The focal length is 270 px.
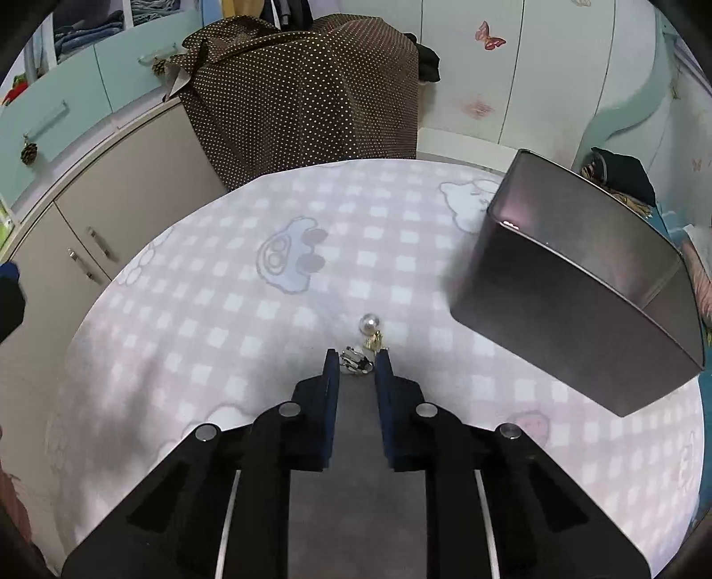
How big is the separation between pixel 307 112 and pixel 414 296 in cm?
46.2

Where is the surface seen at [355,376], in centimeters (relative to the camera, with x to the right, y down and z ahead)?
(0.0, 4.1, 12.6)

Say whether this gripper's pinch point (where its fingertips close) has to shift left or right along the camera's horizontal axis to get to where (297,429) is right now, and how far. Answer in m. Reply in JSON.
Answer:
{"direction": "left", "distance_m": 0.018}

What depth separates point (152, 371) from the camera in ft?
0.422

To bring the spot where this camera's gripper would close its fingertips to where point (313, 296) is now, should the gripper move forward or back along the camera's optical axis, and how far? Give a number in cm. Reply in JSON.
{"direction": "forward", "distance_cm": 2.7}

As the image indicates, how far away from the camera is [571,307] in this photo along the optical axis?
85 mm

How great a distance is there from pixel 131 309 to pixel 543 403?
273 mm

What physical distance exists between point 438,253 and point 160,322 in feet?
0.625

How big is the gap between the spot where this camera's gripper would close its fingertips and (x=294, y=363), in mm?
32

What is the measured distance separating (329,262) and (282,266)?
0.031m

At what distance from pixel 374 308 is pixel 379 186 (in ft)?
0.387

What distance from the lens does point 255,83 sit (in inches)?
17.59

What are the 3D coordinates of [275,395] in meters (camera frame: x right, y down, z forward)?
(-0.039, 0.051, 0.122)

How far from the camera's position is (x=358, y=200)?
20.8 cm

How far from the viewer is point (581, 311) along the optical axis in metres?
0.082

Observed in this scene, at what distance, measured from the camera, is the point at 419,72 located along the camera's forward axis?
2.384 ft

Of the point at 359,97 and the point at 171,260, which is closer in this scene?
the point at 171,260

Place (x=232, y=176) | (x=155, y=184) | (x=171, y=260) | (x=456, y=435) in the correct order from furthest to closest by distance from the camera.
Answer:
(x=232, y=176)
(x=155, y=184)
(x=171, y=260)
(x=456, y=435)

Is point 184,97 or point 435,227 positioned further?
point 184,97

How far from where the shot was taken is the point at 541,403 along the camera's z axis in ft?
0.356

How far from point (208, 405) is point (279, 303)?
0.231 ft

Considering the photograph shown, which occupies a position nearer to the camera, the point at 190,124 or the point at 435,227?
the point at 435,227

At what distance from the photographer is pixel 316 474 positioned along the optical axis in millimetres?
100

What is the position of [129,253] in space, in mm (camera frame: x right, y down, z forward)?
(-582, -94, 525)

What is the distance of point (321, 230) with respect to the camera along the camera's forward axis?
19.0 centimetres

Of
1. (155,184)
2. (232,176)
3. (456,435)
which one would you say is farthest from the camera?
(232,176)

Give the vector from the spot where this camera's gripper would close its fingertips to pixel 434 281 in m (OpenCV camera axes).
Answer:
(0.045, -0.042, 0.029)
